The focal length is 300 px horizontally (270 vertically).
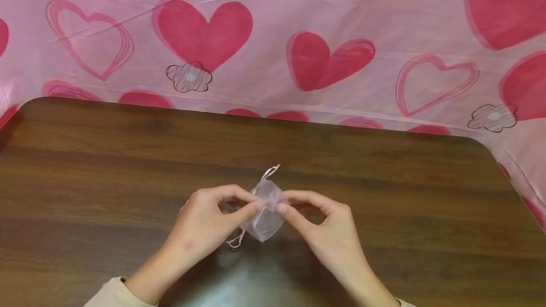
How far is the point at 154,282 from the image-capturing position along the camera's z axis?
0.307m

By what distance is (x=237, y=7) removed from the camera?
0.444 meters

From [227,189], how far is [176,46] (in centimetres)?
30.9

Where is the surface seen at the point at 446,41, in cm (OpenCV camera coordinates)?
(28.8, -20.8, 50.3)

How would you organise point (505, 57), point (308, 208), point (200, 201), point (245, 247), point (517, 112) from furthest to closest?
point (517, 112) > point (505, 57) > point (245, 247) > point (308, 208) > point (200, 201)

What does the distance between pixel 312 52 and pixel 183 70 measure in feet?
0.787

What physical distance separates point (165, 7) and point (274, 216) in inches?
14.95

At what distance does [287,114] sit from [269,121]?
0.045 m

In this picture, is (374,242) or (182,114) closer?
(374,242)

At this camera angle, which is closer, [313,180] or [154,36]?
[154,36]

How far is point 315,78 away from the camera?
55.3 cm

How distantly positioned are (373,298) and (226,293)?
0.652ft

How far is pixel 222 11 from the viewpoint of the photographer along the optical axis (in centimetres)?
44.9

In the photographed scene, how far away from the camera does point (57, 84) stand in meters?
0.583

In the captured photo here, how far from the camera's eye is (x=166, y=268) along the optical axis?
0.313m

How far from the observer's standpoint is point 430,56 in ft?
1.742

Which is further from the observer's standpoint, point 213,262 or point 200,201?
point 213,262

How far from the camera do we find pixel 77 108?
0.602 meters

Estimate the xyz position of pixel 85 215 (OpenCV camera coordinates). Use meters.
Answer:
(-0.285, 0.105, 0.456)

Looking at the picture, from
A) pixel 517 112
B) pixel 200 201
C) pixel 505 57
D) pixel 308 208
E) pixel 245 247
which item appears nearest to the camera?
pixel 200 201

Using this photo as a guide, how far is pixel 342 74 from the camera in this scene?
55.3 cm

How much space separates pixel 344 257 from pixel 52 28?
602 millimetres

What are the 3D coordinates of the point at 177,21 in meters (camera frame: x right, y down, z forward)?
(-0.153, -0.236, 0.464)
